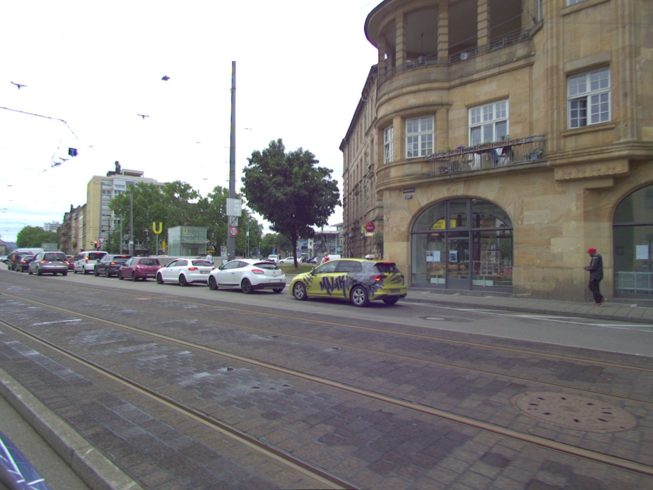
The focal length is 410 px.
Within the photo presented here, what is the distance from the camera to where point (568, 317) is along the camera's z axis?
1071cm

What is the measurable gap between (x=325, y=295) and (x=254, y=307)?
277 centimetres

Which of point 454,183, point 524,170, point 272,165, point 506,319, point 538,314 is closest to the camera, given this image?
point 506,319

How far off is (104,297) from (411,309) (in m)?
10.4

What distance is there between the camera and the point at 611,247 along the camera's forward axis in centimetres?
1314

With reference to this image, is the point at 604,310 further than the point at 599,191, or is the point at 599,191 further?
the point at 599,191

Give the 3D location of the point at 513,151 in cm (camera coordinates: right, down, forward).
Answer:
(685, -334, 1496)

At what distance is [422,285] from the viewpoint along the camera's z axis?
1728 cm

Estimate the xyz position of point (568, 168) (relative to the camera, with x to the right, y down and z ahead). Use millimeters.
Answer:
(7961, -2461, 13397)

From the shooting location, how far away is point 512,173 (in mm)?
14761

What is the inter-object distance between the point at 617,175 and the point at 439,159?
609 cm

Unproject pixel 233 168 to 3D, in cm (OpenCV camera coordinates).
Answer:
(-563, -451, 2458)

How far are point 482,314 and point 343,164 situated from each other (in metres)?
43.6

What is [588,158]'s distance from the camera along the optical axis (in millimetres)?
12906

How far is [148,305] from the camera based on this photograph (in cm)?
1160

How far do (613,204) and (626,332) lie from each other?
6.60 metres

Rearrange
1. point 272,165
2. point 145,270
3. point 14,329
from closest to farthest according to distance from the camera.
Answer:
point 14,329
point 145,270
point 272,165

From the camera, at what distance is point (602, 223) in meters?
13.3

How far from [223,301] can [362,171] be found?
28109 millimetres

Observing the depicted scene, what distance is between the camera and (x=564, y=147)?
1340 centimetres

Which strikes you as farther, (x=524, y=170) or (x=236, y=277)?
(x=236, y=277)

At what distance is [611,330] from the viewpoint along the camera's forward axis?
8.44 m
